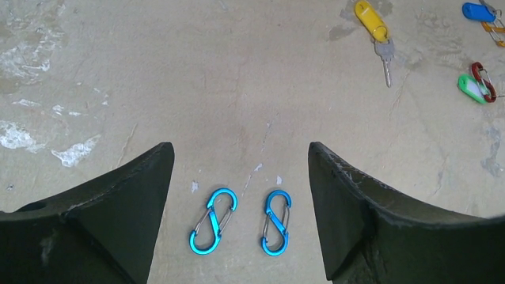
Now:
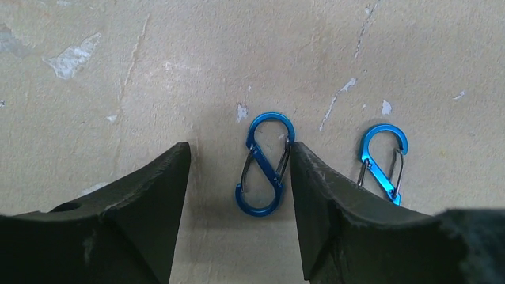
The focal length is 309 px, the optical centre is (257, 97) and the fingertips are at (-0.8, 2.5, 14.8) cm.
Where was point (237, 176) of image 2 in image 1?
[191, 229]
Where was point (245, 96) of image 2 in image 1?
[197, 176]
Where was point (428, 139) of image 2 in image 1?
[301, 197]
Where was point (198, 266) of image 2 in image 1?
out of view
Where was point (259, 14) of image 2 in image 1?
[207, 125]
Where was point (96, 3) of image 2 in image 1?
[99, 114]
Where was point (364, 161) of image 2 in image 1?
[268, 213]
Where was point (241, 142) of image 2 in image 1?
[194, 206]
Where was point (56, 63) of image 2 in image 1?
[63, 155]
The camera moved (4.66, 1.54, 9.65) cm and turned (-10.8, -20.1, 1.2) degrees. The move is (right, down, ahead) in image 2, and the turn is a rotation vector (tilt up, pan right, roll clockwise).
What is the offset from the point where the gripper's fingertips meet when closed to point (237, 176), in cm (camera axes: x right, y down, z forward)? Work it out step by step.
Match in image 1: (191, 229)
Lens distortion: small
Without the rotation = (191, 229) rotated by (10.8, 20.1, -1.2) degrees = (304, 163)
Shift in x = 304 - 237 = 67 px
Pixels from centre = 304 - 257 = 47 px
Depth = (focal length * move right - pixels from centre * move ahead) / shift = (309 * 4.66 - 47 * 9.65) / 67 = (1439.94 - 453.55) / 67 = 986.39 / 67 = 14.7 cm
Right of the camera = (x - centre x) * depth / focal length = (237 - 257) * 14.7 / 309 = -1.0 cm
Down from the camera = (y - centre y) * depth / focal length = (176 - 97) * 14.7 / 309 = 3.8 cm
From the fingertips = (right, down, depth) - fingertips = (-1.0, 3.8, 14.7) - (-0.8, 2.5, 14.8) = (-0.2, 1.3, -0.1) cm
Would closing now pinch that exact spot? yes
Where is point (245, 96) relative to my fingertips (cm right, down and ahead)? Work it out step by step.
Match in image 1: (197, 176)
Lens distortion: small
Without the rotation = (197, 176) rotated by (10.8, 20.1, -1.2) degrees = (308, 115)
Shift in x = 308 - 245 = 63 px
Pixels from centre = 308 - 257 = 51 px
Depth = (focal length * move right - pixels from centre * move ahead) / shift = (309 * 4.66 - 51 * 9.65) / 63 = (1439.94 - 492.15) / 63 = 947.79 / 63 = 15.0 cm
Right of the camera = (x - centre x) * depth / focal length = (245 - 257) * 15.0 / 309 = -0.6 cm
Down from the camera = (y - centre y) * depth / focal length = (96 - 97) * 15.0 / 309 = 0.0 cm
From the fingertips = (right, down, depth) - fingertips = (-0.6, 0.0, 15.0) - (-0.8, 2.5, 14.8) = (0.2, -2.5, 0.2) cm
Would closing now pinch that exact spot? no
